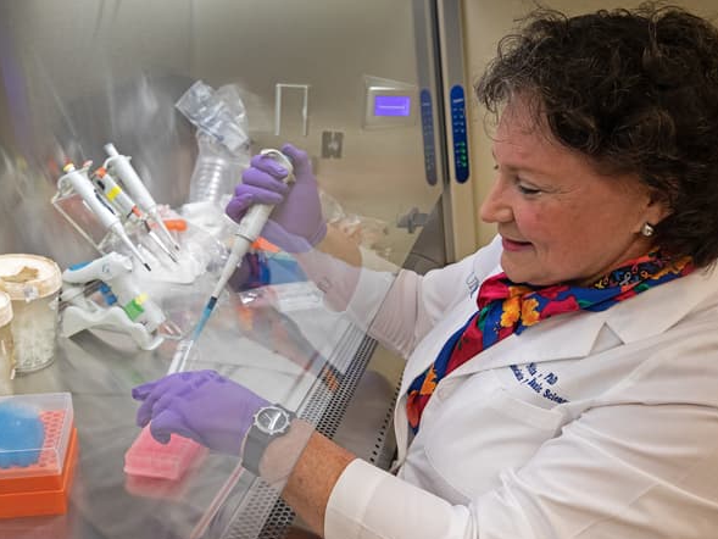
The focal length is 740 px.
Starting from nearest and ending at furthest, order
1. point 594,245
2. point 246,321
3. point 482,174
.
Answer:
point 594,245
point 246,321
point 482,174

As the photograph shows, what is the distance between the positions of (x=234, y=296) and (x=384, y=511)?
0.52 m

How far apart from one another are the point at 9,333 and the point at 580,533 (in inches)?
31.6

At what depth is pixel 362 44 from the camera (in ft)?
6.60

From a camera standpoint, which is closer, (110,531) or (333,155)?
(110,531)

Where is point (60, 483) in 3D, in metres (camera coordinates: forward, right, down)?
(0.83, -0.34, 0.25)

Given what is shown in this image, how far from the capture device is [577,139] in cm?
92

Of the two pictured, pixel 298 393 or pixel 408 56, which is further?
pixel 408 56

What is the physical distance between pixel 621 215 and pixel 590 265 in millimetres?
86

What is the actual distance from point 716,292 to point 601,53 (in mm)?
338

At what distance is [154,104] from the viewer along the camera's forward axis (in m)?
1.76

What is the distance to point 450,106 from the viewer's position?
2794mm

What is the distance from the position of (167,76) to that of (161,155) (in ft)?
0.65

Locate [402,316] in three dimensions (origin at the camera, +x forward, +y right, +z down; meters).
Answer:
(1.54, 0.09, 0.10)

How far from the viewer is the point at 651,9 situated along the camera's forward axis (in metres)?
1.00

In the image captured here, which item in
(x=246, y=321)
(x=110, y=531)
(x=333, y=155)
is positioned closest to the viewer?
(x=110, y=531)

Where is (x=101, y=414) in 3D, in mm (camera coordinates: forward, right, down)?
(1035, -367, 206)

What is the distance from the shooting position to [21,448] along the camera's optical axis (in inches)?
32.3

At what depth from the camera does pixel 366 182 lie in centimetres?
187

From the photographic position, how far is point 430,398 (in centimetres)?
112

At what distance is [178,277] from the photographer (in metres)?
1.38

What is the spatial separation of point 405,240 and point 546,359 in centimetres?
93

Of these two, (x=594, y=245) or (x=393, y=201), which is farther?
(x=393, y=201)
